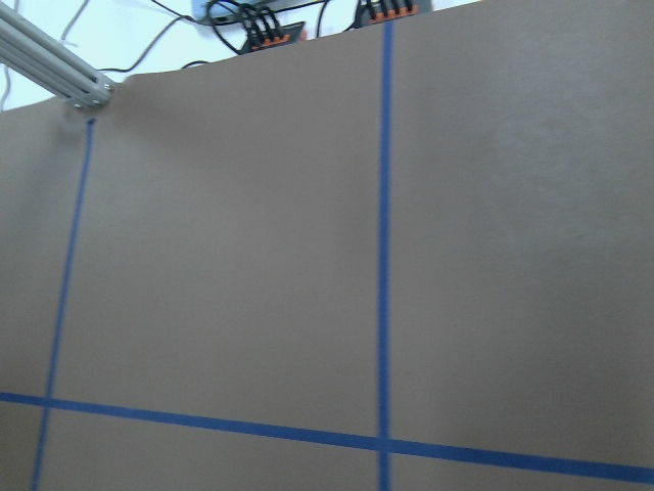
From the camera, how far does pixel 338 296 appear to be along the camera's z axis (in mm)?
417

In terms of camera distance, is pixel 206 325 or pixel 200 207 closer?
pixel 206 325

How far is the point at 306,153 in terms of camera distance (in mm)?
469

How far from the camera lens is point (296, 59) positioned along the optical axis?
0.51 meters

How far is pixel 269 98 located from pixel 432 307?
0.923 feet

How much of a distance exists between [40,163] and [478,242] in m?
0.56

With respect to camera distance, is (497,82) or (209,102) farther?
(209,102)

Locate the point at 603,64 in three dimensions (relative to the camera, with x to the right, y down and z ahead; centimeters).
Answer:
(22.8, -14.8, 38.7)

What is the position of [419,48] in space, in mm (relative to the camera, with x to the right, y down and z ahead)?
(89, -188, 454)

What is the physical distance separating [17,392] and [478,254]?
1.689ft

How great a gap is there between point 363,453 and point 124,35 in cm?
88.0

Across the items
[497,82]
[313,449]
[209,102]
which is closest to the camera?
[313,449]

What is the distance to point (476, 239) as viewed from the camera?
38.7cm

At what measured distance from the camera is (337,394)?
1.295 feet

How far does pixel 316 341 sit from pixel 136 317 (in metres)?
0.20

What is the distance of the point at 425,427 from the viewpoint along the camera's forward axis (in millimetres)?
363

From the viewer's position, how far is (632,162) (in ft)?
1.18

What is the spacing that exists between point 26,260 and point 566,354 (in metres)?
0.59

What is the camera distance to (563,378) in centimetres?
33.8

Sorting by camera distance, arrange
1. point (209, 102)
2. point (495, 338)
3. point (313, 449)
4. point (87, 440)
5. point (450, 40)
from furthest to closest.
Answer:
1. point (209, 102)
2. point (87, 440)
3. point (450, 40)
4. point (313, 449)
5. point (495, 338)

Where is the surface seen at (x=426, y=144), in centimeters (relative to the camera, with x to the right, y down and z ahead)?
(9.0, -8.9, 42.5)

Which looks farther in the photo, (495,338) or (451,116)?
(451,116)

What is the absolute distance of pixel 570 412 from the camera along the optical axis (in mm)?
331
